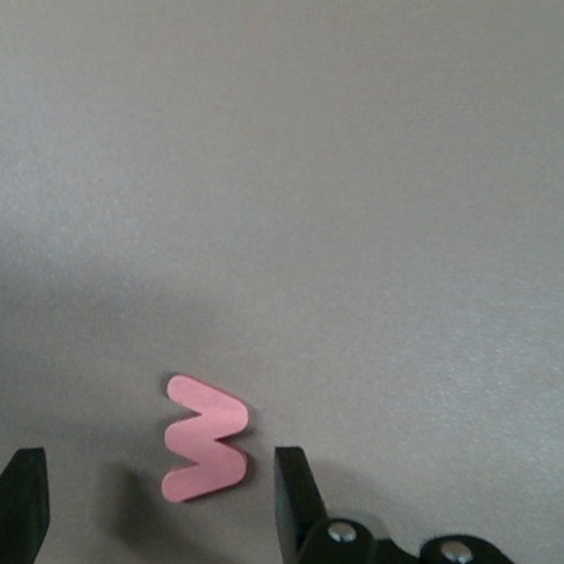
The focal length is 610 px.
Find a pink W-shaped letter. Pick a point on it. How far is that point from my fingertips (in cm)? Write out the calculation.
Where the fingertips would meet: pixel (160, 471), depth ≈ 16.4 cm
Pink W-shaped letter: pixel (222, 466), depth ≈ 17.8 cm
Ahead = object depth - fingertip depth = 17.8 - 16.4 = 1.4 cm
Right of the fingertips ≈ 1.7 cm
Down from the fingertips ≈ 0.4 cm
Straight-line distance = sqrt(ahead^2 + right^2 + down^2) = sqrt(1.4^2 + 1.7^2 + 0.4^2) = 2.2 cm
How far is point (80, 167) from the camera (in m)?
0.205
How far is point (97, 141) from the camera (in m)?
0.206
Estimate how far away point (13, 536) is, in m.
0.128
